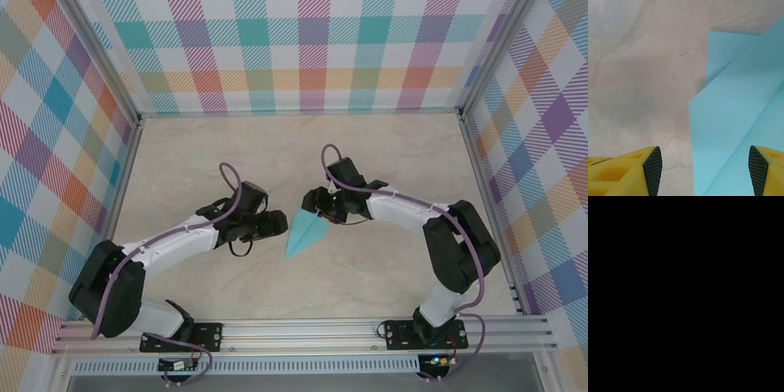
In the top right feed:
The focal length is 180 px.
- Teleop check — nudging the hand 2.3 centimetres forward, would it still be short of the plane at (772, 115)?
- Yes.
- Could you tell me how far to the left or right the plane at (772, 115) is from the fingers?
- Probably 5.1 centimetres right.
